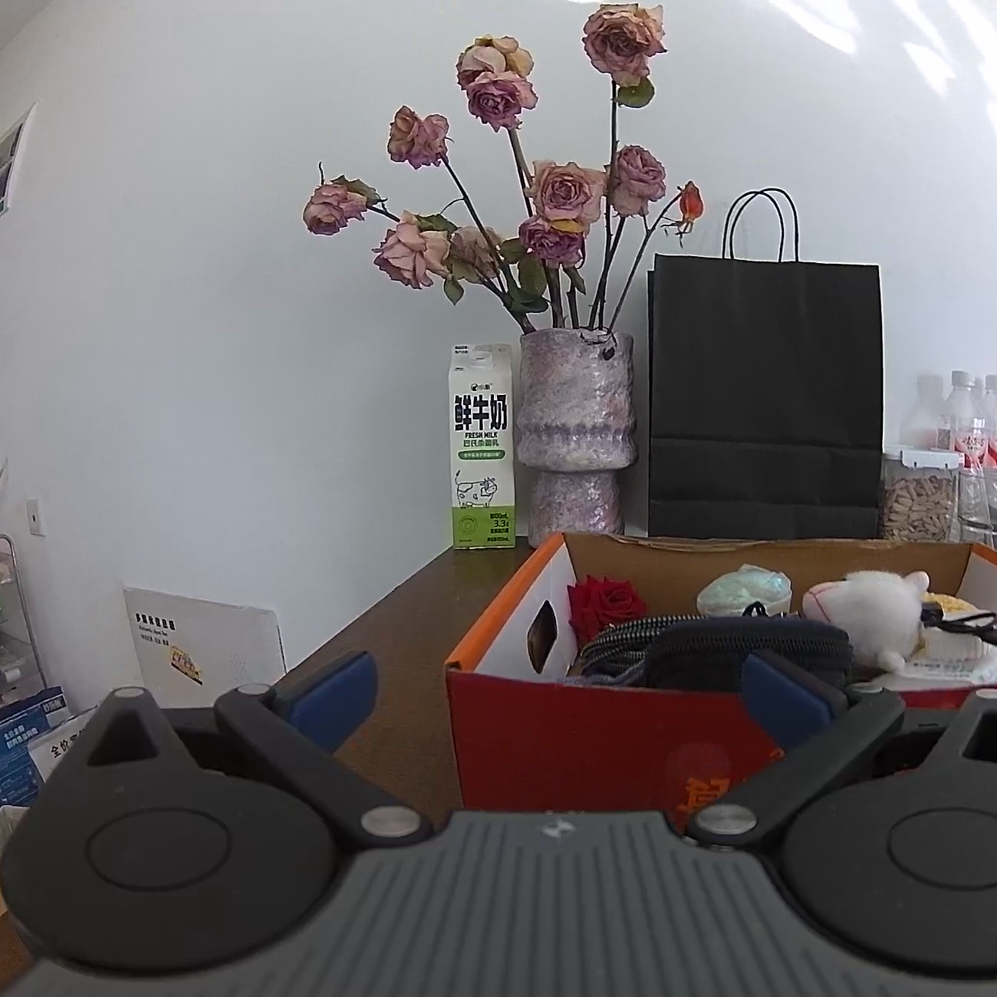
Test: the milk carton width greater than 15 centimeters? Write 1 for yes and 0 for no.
0

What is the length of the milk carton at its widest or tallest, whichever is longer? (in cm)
23.2 centimeters.

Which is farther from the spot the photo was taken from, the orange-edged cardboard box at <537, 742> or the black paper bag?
The black paper bag.

